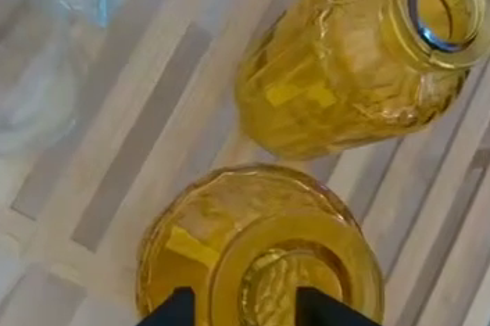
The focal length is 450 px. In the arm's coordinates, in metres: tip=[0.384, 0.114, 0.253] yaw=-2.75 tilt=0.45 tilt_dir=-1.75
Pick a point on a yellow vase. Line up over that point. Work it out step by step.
Yellow vase: pixel (257, 280)
Spot straight below the gripper: (244, 304)
Gap right in the image ≈ 0.002 m
Gap up in the image ≈ 0.006 m
Image right, in the arm's axes = (cos(yaw), sin(yaw)) = (cos(-2.75), sin(-2.75)) = (-0.924, -0.382)
Image up, in the arm's axes = (-sin(yaw), cos(yaw)) = (0.382, -0.924)
Move = gap right × image right + gap up × image up = 0.002 × (-0.924, -0.382) + 0.006 × (0.382, -0.924) = (0.000, -0.006) m
Target = tip + move = (0.384, 0.114) + (0.000, -0.006) = (0.384, 0.108) m
Length of the move = √(0.000² + (-0.006)²) = 0.006 m
Lined up already (within 0.02 m)? 0.006 < 0.02, so yes
